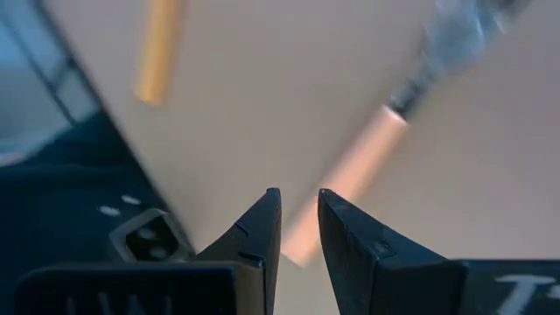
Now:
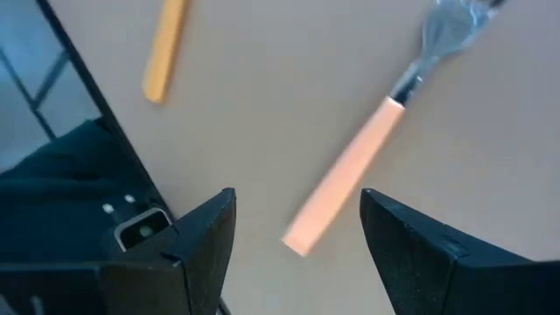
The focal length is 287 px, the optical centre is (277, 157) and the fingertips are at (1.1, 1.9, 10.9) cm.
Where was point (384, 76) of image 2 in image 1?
[386, 80]
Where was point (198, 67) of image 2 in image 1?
[191, 68]
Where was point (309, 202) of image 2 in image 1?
[305, 208]
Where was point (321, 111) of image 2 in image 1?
[318, 116]
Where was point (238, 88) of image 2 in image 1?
[233, 91]
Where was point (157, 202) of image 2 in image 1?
[159, 203]
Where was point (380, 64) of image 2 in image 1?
[379, 70]
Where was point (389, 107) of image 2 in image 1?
[386, 116]
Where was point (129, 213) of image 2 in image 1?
[131, 212]
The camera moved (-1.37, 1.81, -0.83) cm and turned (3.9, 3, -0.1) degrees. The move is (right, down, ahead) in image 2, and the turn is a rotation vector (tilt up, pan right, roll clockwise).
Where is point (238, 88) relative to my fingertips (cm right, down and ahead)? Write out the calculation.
In image 1: (233, 91)
Lens distortion: small
Corrected for the turn = (233, 91) rotated by (-3.9, -3, 0.1) degrees = (218, 111)
Disparity in y = 111 - 88 = 23 px
Pixels from centre = 111 - 157 = -46 px
Depth = (focal length · move down - pixels from centre · move ahead) / disparity = (287 · 1.81 - (-46) · (-0.83)) / 23 = (519.47 - 38.18) / 23 = 481.29 / 23 = 20.9 cm
Right of the camera = (x - centre x) · depth / focal length = (238 - 277) · 20.9 / 287 = -2.8 cm
Down from the camera = (y - centre y) · depth / focal length = (88 - 157) · 20.9 / 287 = -5.0 cm
Offset = (right, down, depth) - fingertips = (-2.8, -5.0, 20.9) - (1.1, 1.9, 10.9) = (-3.9, -6.9, 10.0) cm
Would closing now pinch that exact spot? no
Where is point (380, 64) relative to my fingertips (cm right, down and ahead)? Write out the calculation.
In image 1: (379, 70)
Lens distortion: small
Corrected for the turn = (379, 70) rotated by (-3.9, -3, 0.1) degrees = (361, 92)
Disparity in y = 92 - 64 = 28 px
Pixels from centre = 92 - 157 = -65 px
Depth = (focal length · move down - pixels from centre · move ahead) / disparity = (287 · 1.81 - (-65) · (-0.83)) / 28 = (519.47 - 53.95) / 28 = 465.52 / 28 = 16.6 cm
Right of the camera = (x - centre x) · depth / focal length = (380 - 277) · 16.6 / 287 = 6.0 cm
Down from the camera = (y - centre y) · depth / focal length = (64 - 157) · 16.6 / 287 = -5.4 cm
Offset = (right, down, depth) - fingertips = (6.0, -5.4, 16.6) - (1.1, 1.9, 10.9) = (4.9, -7.3, 5.7) cm
Would closing now pinch that exact spot? no
